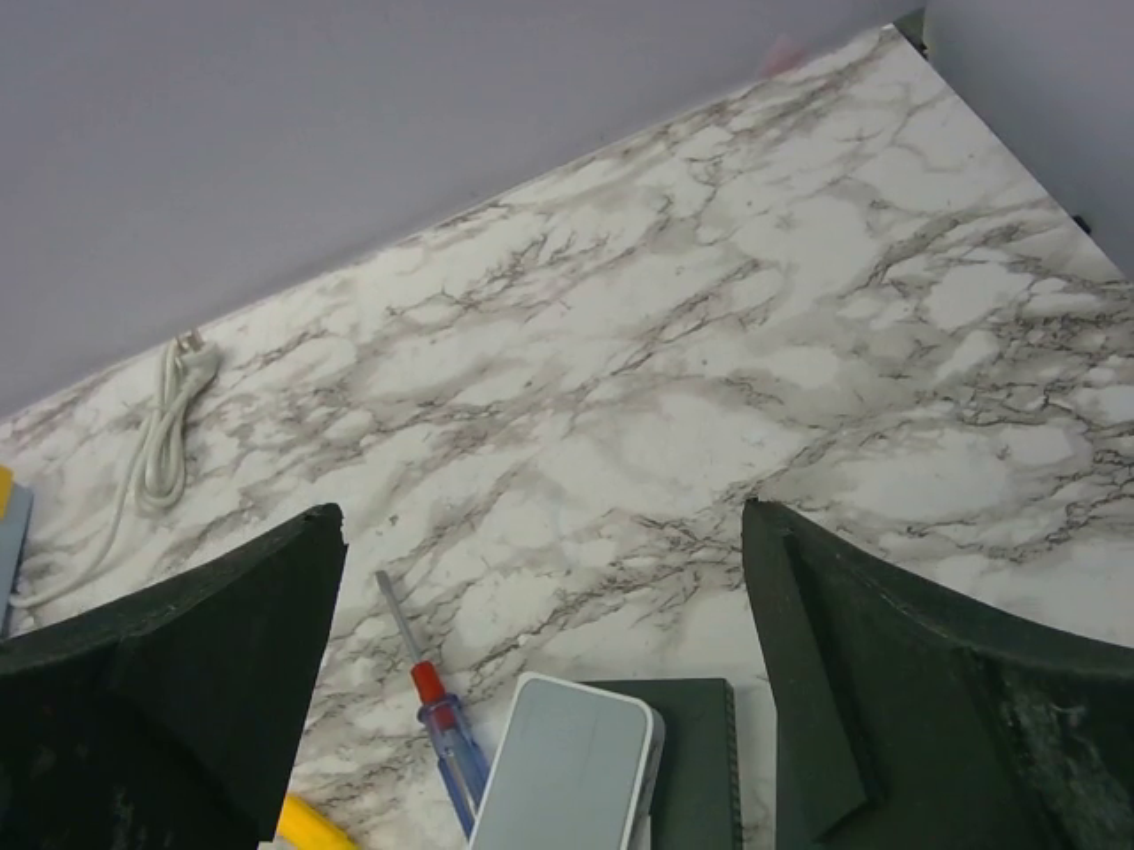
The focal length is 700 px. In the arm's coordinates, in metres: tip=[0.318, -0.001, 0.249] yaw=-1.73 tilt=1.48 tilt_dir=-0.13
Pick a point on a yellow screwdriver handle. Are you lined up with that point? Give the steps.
Yellow screwdriver handle: at (309, 824)
Spot straight below the gripper: (732, 723)
Offset right in the picture ≈ -0.231 m
Offset up in the picture ≈ -0.031 m
Picture right, in the arm's axes = (cos(yaw), sin(yaw)) = (cos(-1.73), sin(-1.73)) = (-0.159, -0.987)
Picture up, in the arm's axes = (-sin(yaw), cos(yaw)) = (0.987, -0.159)
Move = offset right × picture right + offset up × picture up = -0.231 × (-0.159, -0.987) + (-0.031) × (0.987, -0.159) = (0.006, 0.233) m
New position = tip + move = (0.318, -0.001) + (0.006, 0.233) = (0.324, 0.232) m
Length of the move = √(0.006² + 0.233²) = 0.233 m
Lined up (within 0.02 m)? 0.233 ≥ 0.02, so no
